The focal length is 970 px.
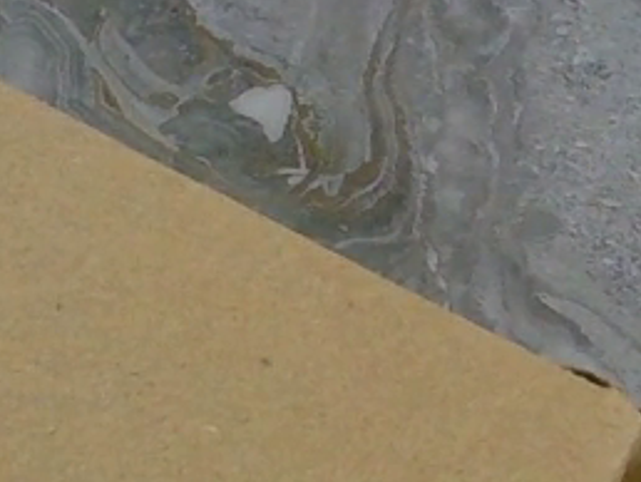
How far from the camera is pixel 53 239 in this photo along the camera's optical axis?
111 millimetres

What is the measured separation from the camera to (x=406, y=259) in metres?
0.30

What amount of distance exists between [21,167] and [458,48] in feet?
0.77

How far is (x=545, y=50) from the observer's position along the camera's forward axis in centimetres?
32.7

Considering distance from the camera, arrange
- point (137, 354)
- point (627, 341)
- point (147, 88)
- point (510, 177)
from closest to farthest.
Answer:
point (137, 354) → point (627, 341) → point (510, 177) → point (147, 88)

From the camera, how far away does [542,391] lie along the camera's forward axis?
9.7 centimetres

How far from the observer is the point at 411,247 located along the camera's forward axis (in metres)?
0.30

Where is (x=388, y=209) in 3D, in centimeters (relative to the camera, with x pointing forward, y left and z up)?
(30.5, -2.2, 0.9)

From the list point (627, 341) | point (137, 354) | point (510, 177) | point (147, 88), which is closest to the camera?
point (137, 354)

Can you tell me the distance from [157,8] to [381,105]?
8.6 centimetres

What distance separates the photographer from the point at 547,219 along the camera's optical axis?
11.67 inches

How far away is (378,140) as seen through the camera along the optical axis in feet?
1.04

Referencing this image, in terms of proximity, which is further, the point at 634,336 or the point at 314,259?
the point at 634,336

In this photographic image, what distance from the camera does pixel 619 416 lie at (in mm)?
96

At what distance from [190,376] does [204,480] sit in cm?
1.2

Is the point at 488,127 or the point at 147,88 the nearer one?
the point at 488,127

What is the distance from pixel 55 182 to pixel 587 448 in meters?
0.07

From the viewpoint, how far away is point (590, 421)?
0.10 m

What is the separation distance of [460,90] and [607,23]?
5.7cm

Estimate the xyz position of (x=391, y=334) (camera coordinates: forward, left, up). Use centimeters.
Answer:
(10.1, -0.8, -1.0)

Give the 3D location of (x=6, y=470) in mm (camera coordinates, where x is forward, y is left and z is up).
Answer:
(94, 29, -22)

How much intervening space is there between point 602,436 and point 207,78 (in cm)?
26.1
